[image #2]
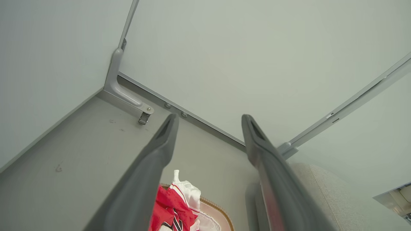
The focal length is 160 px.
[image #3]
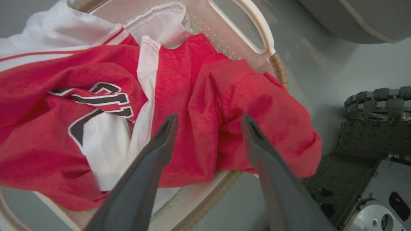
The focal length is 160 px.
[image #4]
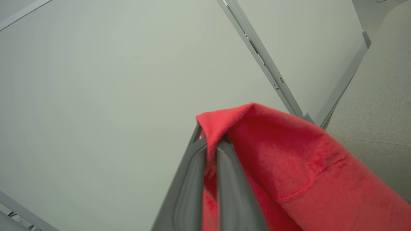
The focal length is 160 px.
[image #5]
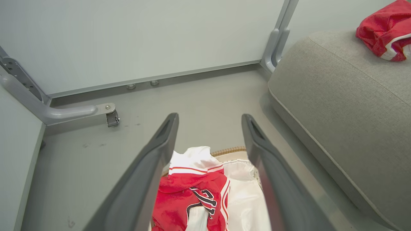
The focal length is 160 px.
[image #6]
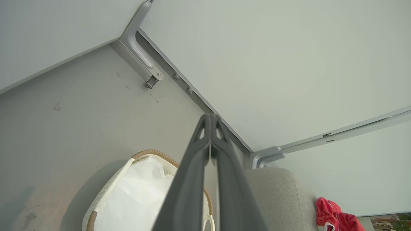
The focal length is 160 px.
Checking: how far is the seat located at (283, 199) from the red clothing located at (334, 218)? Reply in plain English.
The real-world distance between the seat located at (283, 199) and the red clothing located at (334, 218) is approximately 0.154m.

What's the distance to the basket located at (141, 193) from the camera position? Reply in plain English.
The depth of the basket located at (141, 193) is 0.427m.

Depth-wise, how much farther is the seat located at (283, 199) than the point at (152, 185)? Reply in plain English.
The seat located at (283, 199) is more remote from the camera than the point at (152, 185) by 0.095m.

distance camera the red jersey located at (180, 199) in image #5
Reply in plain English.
Relative to the camera, the red jersey located at (180, 199) in image #5 sits at a depth of 0.293m.

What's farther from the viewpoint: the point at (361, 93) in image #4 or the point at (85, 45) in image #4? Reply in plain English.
Of the point at (361, 93) in image #4 and the point at (85, 45) in image #4, the one farther from the camera is the point at (361, 93) in image #4.

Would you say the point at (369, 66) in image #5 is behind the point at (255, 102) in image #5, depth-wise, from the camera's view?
No.

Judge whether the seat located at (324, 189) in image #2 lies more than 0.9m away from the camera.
No.

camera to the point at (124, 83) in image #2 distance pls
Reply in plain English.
Looking through the camera, the point at (124, 83) in image #2 is about 0.771m away.

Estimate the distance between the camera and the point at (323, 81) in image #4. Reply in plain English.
The range from the camera to the point at (323, 81) in image #4 is 0.931m.

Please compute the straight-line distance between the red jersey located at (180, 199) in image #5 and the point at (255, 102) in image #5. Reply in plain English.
The direct distance between the red jersey located at (180, 199) in image #5 and the point at (255, 102) in image #5 works out to 0.550m.

